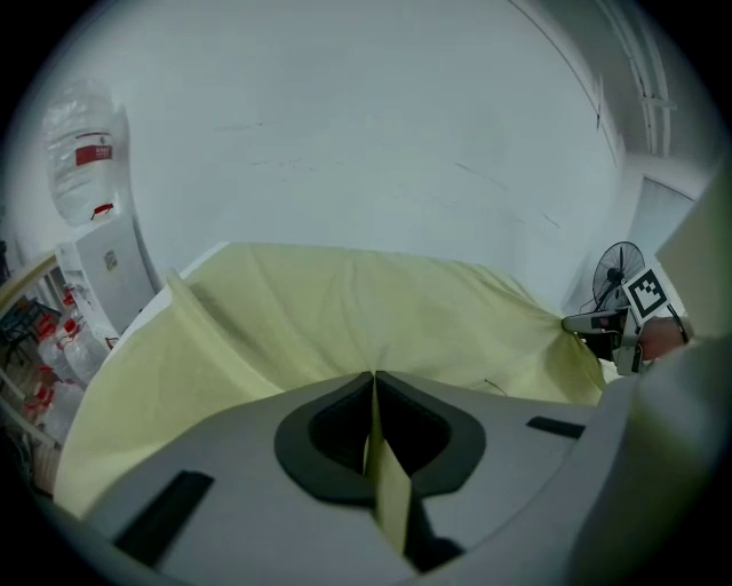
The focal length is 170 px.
How far do you reckon point (x=434, y=185) is from point (x=356, y=175), in mm? Format: JSON -> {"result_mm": 266}
What depth does the camera see point (x=523, y=256) at, in mm? Format: JSON -> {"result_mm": 784}
what depth is point (x=462, y=256) at
In mm, please. Format: JSON -> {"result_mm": 691}
How far from the camera would you say point (x=390, y=136) is, in mm? Format: JSON -> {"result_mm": 413}
depth check: point (x=291, y=157) beyond point (x=434, y=185)? Format: JSON -> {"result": false}
How far is point (x=356, y=175) from where the picture was taken, in mm? Format: JSON -> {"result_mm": 460}
